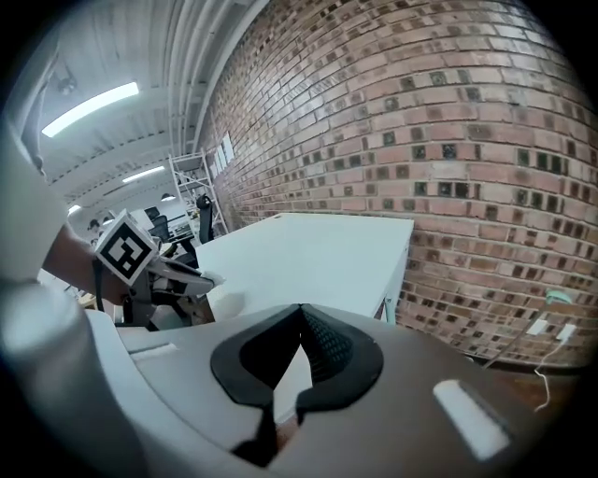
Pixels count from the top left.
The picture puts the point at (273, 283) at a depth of 28 cm.
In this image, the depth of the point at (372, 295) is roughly 20 cm.
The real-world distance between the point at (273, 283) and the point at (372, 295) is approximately 19 cm.
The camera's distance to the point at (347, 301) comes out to 20 cm.
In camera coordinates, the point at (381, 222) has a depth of 46 cm.
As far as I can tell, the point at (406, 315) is 57 cm from the camera.
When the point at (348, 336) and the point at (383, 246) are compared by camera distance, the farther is the point at (383, 246).
